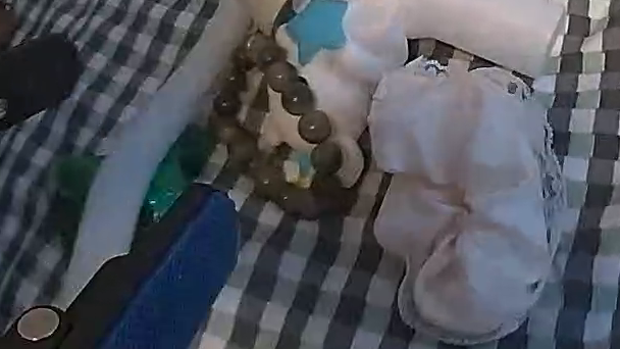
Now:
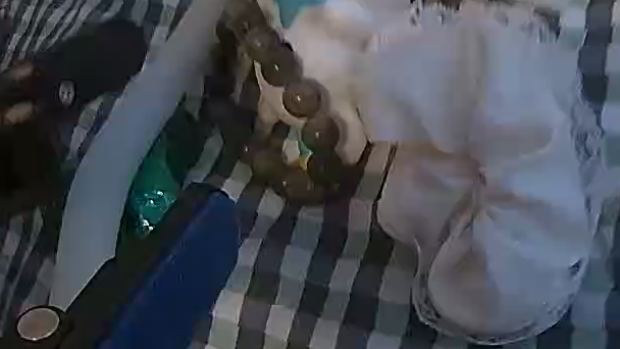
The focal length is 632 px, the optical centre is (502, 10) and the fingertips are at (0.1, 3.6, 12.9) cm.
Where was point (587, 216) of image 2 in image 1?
[547, 246]
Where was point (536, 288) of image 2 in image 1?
[506, 298]
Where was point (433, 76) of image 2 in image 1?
[435, 118]
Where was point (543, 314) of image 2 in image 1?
[507, 321]
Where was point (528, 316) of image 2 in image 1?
[496, 321]
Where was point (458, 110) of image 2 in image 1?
[452, 148]
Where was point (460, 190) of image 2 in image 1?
[447, 214]
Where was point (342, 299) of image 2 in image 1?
[333, 299]
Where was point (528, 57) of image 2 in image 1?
[512, 110]
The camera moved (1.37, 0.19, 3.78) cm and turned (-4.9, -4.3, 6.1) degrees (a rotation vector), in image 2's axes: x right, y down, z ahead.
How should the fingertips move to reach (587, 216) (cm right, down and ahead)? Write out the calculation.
Same point in image 1: (547, 246)
Lens distortion: too large to triangulate
Estimated depth ≈ 15.4 cm
Right of the camera ≈ 2.2 cm
Down from the camera ≈ 5.3 cm
Offset = (right, down, depth) - fingertips = (2.2, 5.3, 15.4) - (0.1, 3.6, 12.9) = (2.1, 1.7, 2.5) cm
If I closed now, would that point be between the fingertips? no
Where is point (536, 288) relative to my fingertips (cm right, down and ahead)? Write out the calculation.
Same point in image 1: (506, 298)
Lens distortion: too large to triangulate
Estimated depth ≈ 14.3 cm
Right of the camera ≈ 0.8 cm
Down from the camera ≈ 6.7 cm
Offset = (right, down, depth) - fingertips = (0.8, 6.7, 14.3) - (0.1, 3.6, 12.9) = (0.7, 3.1, 1.4) cm
If I closed now, would that point be between the fingertips? no
